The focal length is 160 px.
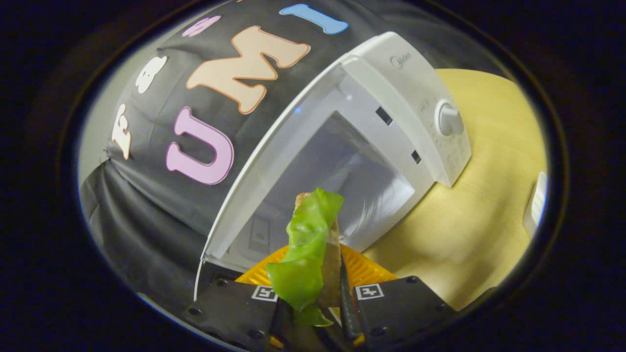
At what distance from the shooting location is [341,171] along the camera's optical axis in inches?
14.25

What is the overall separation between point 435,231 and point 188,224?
0.853 meters

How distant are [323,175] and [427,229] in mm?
265

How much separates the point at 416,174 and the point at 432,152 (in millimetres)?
52

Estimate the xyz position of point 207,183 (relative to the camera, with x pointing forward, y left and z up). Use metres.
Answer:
(0.502, 0.412, -0.015)

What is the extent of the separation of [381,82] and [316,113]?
0.065m

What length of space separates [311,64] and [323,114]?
1.453ft

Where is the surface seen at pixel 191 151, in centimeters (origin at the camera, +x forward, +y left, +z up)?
(43.1, 44.9, 11.8)

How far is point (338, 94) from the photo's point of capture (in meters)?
0.114

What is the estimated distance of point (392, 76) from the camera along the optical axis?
0.284 ft

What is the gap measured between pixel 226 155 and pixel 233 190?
0.425 m

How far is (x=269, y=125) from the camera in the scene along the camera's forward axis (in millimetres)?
460

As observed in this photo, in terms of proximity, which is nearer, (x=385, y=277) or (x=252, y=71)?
(x=385, y=277)

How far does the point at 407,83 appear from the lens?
0.090m

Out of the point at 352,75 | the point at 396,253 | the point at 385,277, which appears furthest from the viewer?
the point at 396,253

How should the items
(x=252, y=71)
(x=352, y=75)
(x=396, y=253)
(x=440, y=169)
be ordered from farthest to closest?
(x=252, y=71), (x=396, y=253), (x=440, y=169), (x=352, y=75)

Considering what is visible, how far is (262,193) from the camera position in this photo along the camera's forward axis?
14.6 cm

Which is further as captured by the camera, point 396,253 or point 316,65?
point 316,65

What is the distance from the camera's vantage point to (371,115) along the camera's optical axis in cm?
13.1

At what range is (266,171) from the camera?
0.446ft

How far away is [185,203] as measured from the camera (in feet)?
1.667

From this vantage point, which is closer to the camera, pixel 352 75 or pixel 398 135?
pixel 352 75

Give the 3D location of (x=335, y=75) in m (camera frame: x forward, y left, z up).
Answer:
(0.103, -0.019, 0.101)
